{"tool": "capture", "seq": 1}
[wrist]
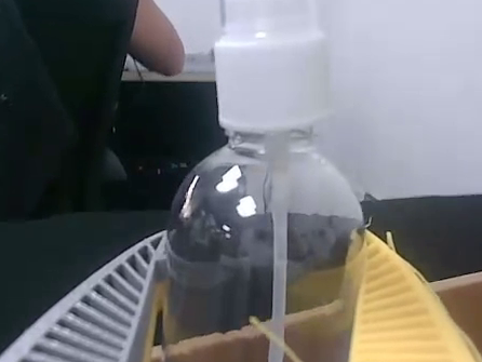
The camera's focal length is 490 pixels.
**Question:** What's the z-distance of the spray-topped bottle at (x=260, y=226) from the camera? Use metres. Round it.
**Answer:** 0.1

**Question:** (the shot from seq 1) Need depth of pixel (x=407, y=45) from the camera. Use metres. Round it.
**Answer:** 1.2

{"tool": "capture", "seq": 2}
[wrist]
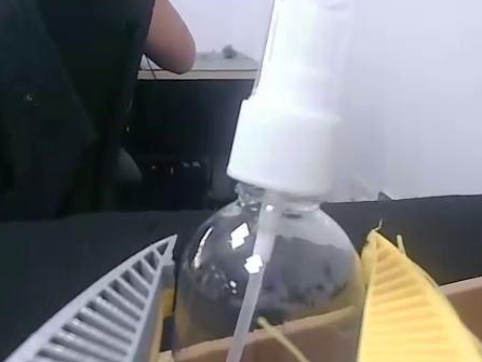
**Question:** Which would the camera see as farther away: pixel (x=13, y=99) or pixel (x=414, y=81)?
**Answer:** pixel (x=414, y=81)

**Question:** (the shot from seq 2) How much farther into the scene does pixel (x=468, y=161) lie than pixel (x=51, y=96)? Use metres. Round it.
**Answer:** 0.5

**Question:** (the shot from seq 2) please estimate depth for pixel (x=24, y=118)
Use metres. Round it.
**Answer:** 0.5

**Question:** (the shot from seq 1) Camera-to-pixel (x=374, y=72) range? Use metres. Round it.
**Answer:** 1.3

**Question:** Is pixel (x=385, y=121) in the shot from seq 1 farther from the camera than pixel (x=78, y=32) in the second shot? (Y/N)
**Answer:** Y.

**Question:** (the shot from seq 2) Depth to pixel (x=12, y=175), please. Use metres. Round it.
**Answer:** 0.5

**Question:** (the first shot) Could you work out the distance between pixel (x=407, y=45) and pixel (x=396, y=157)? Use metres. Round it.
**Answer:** 0.3

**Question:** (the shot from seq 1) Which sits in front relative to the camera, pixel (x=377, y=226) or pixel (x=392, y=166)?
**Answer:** pixel (x=377, y=226)

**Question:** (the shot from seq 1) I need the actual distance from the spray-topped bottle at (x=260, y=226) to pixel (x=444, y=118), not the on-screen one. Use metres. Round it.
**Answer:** 1.1

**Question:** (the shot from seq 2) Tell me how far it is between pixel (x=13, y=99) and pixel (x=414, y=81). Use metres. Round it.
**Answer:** 1.0

